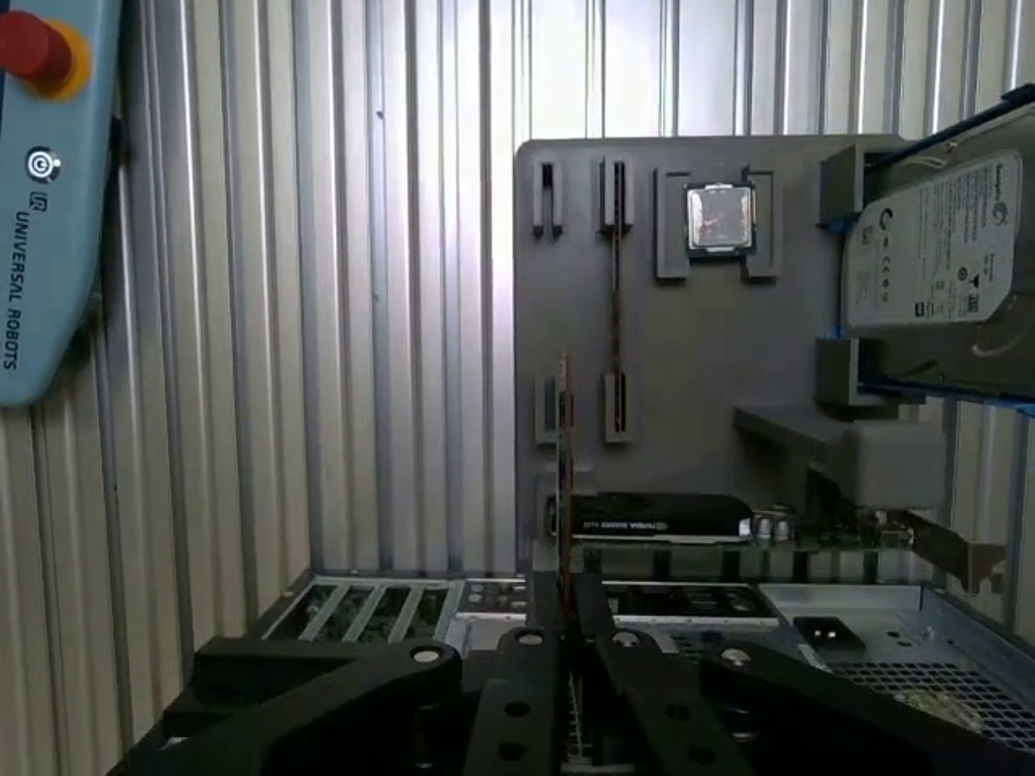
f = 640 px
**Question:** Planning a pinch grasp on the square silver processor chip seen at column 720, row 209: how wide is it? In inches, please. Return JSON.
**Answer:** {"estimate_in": 1.3}

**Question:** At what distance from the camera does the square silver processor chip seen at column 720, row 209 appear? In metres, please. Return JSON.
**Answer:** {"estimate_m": 0.320}

